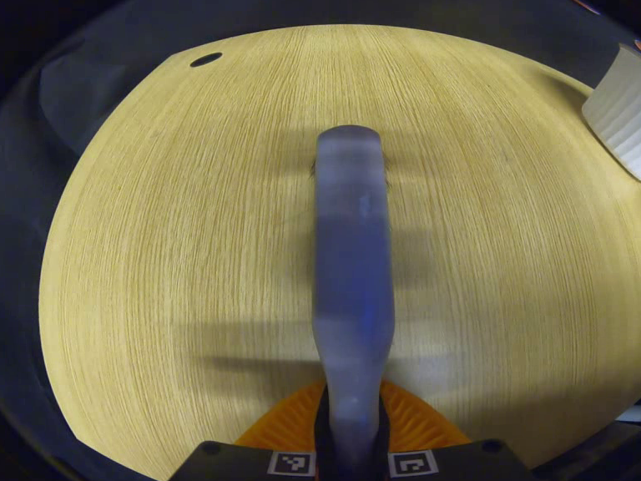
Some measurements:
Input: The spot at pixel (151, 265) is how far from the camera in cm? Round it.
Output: That's 17cm.
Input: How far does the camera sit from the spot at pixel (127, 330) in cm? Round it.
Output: It's roughly 16cm from the lens.
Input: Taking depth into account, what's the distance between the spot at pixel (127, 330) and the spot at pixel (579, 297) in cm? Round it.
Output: Somewhere around 37cm.
